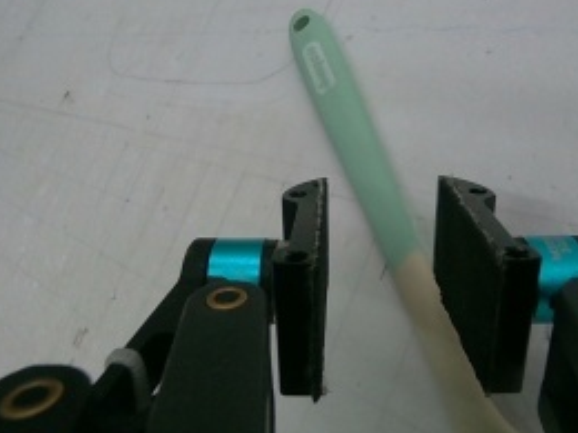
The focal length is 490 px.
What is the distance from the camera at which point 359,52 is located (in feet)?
0.521

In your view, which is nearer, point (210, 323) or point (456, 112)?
point (210, 323)

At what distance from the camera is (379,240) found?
0.131 metres

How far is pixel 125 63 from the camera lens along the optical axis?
0.249m

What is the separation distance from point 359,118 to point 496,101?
0.042 metres

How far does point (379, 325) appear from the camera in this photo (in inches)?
4.83

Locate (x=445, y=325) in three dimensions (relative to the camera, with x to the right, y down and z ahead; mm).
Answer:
(37, 26, 113)

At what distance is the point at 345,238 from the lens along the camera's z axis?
0.451ft

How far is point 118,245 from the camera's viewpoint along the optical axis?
0.652 feet

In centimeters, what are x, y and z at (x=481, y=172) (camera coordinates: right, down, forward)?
(4.9, -1.1, 12.0)

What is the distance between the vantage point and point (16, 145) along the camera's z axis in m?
0.289

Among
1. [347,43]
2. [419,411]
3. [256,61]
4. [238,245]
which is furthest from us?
[256,61]

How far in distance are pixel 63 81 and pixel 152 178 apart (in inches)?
4.97

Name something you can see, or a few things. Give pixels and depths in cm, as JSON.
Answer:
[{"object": "spatula", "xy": [367, 169], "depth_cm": 14.0}]

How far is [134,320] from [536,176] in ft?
0.459

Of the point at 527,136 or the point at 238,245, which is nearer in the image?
the point at 238,245

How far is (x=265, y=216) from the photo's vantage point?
6.22 inches
